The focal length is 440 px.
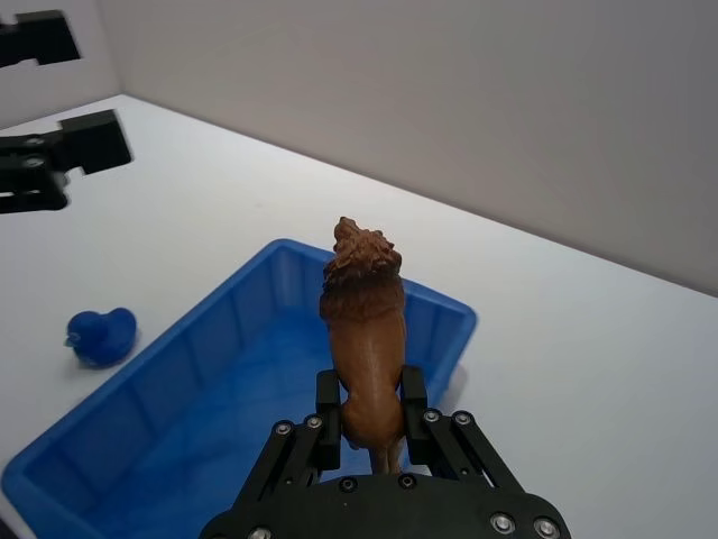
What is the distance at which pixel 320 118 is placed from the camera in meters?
0.618

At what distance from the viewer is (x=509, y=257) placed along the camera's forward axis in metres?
0.484

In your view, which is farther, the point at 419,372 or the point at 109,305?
the point at 109,305

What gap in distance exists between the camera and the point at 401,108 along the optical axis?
1.776 feet

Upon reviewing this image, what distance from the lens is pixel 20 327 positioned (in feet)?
1.291

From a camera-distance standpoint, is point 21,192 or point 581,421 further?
point 581,421

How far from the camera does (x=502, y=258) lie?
48.2 cm

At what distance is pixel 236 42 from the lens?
62.3 centimetres

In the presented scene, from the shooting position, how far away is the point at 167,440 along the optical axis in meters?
0.307

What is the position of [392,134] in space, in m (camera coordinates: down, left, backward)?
(-0.175, -0.045, -0.568)

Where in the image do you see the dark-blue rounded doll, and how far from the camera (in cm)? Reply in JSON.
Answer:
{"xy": [102, 335], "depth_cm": 34.3}

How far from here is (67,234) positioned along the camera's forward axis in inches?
19.46

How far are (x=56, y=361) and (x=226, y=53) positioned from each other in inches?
19.18

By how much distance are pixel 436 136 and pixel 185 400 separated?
0.402 meters

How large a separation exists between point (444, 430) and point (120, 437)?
229mm

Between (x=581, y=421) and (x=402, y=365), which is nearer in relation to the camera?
(x=402, y=365)

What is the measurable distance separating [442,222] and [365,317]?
38.7 cm

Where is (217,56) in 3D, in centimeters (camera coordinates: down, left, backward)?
(-32.0, 20.9, -65.8)
